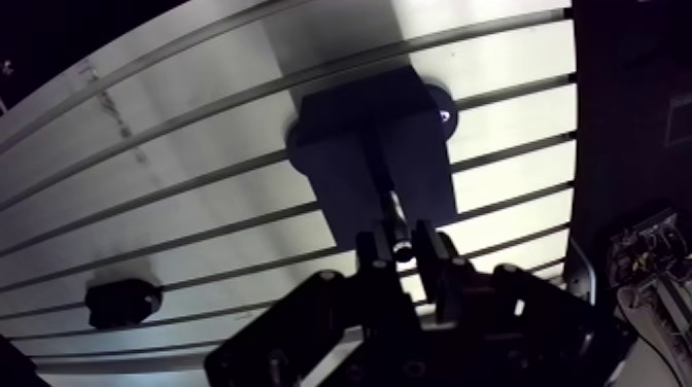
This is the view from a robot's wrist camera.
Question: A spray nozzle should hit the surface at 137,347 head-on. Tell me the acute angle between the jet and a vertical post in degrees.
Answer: about 0°

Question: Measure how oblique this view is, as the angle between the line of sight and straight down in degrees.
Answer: about 36°

